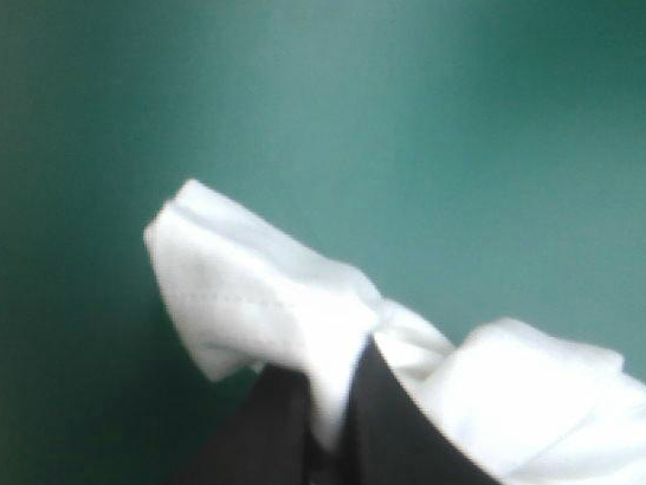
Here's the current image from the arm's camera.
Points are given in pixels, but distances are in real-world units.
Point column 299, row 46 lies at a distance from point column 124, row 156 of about 8.3 centimeters.
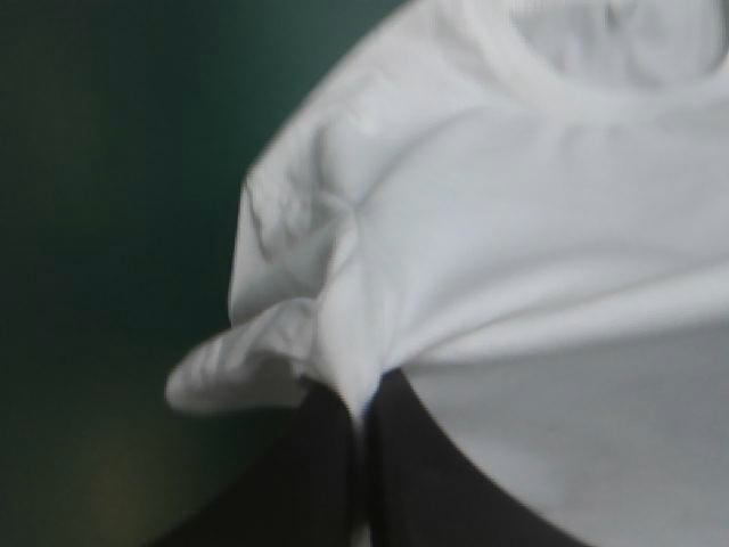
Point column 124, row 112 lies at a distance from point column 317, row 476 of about 33.2 centimeters.
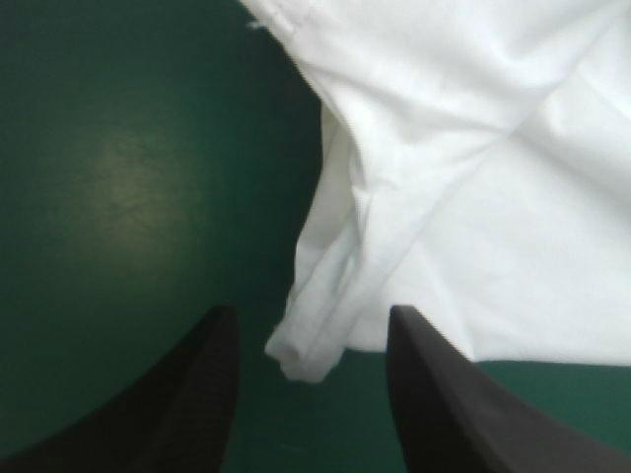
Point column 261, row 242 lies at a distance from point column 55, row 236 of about 7.3 centimeters.
